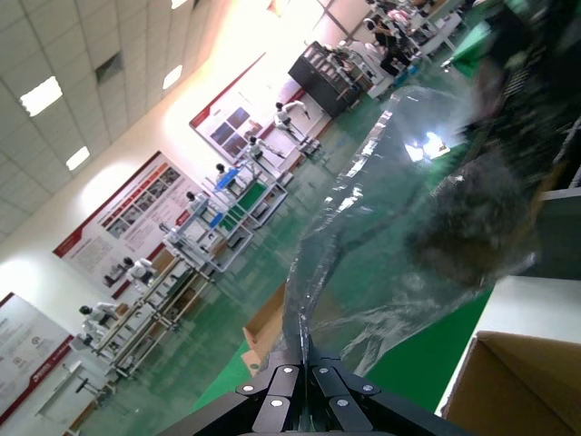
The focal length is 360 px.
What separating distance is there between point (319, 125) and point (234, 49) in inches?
105.73

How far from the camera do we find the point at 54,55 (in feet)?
13.264

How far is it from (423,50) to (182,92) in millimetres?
4996

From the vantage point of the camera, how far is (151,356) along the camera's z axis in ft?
20.297

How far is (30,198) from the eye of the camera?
20.107 ft

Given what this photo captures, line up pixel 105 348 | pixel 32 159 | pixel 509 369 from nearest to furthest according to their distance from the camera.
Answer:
pixel 509 369, pixel 32 159, pixel 105 348

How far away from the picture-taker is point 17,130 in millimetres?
4518

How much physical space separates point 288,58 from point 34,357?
8.082 m

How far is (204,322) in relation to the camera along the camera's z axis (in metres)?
5.336

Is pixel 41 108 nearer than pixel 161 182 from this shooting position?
Yes

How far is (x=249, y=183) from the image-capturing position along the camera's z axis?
7010mm

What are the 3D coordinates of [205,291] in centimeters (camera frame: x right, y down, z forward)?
(-154.1, 139.6, 665.8)

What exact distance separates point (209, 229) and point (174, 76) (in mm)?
3323

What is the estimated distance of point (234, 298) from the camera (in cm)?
506.6

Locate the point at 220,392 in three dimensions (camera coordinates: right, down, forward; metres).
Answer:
(-0.214, 0.554, 1.113)

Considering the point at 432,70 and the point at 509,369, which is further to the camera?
the point at 432,70

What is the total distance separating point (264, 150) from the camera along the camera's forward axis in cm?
777.7

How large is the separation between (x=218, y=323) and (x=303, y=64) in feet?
18.510

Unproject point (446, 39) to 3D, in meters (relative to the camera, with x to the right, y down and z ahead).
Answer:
(2.321, -2.596, 5.178)

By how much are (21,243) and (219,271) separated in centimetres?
369.9

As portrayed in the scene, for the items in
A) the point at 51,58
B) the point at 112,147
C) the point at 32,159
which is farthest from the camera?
the point at 112,147

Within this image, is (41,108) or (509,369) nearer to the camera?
(509,369)

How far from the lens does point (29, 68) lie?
3886 mm
